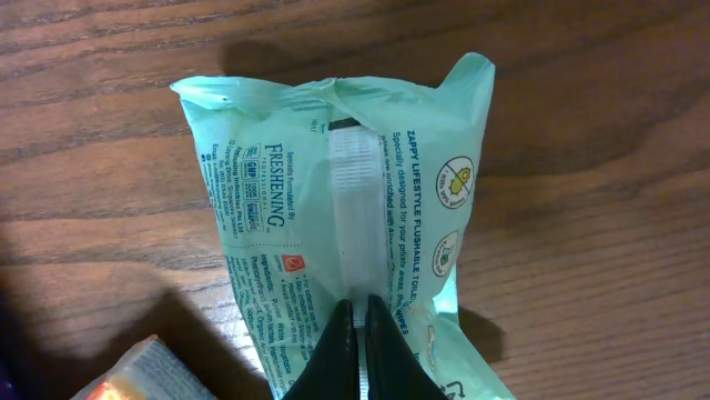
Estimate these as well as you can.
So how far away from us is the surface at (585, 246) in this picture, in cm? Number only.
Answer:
12.5
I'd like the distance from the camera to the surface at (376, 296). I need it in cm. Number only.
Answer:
9.4
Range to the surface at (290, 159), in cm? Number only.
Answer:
8.5
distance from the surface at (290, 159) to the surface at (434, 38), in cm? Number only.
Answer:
6.6
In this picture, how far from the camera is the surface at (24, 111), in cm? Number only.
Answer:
11.2
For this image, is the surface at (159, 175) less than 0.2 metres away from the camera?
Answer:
Yes.
